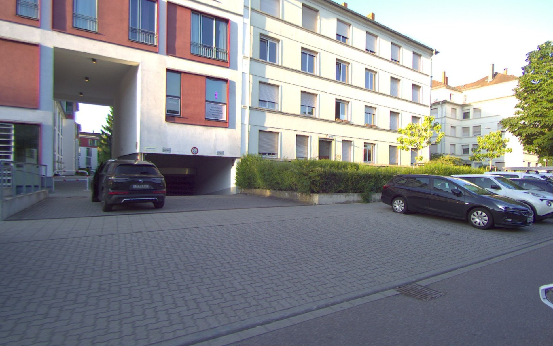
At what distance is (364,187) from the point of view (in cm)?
1333

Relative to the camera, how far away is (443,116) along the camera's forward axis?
1902 inches

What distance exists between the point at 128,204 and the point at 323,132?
14.9 meters

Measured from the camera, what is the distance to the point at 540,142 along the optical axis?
1615 centimetres

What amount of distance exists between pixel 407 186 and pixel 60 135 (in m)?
49.6

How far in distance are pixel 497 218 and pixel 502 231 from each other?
1.30 ft

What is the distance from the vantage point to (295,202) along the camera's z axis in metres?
12.0

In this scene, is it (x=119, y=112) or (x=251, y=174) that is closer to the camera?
(x=251, y=174)

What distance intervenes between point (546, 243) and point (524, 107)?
13631 millimetres

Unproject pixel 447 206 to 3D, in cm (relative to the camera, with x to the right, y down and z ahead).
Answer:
(546, 98, 915)

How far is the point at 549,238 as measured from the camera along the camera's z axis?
24.2 feet

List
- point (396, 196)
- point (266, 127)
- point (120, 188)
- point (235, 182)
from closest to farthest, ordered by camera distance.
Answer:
point (120, 188), point (396, 196), point (235, 182), point (266, 127)

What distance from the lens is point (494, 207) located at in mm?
8088

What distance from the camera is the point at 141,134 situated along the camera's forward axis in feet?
49.0

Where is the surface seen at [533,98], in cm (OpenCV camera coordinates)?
(1544, -444, 1720)

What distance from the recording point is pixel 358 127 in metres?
23.6

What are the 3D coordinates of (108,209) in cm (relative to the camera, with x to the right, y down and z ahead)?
(-531, 104, 883)

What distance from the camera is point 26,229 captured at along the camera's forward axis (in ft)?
20.2

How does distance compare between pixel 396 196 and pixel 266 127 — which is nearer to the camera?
pixel 396 196

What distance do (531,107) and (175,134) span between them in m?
20.1

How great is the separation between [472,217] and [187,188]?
2027 centimetres

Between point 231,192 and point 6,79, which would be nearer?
point 6,79

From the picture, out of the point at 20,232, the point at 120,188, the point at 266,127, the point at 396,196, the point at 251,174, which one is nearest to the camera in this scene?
the point at 20,232
